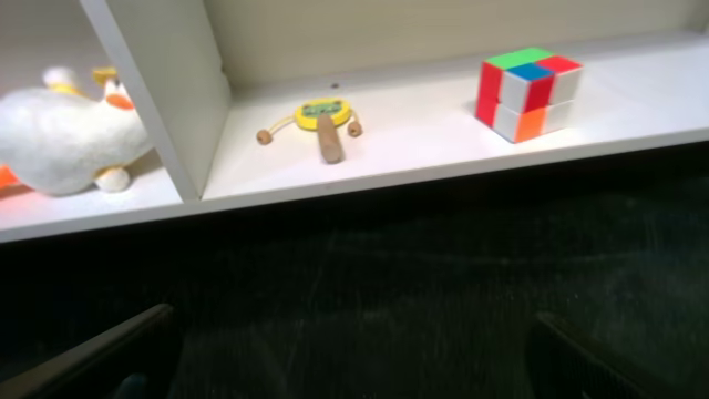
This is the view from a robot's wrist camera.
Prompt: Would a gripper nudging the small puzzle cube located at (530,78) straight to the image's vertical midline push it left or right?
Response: left

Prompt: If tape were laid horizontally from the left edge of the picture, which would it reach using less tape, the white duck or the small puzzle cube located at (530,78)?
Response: the white duck

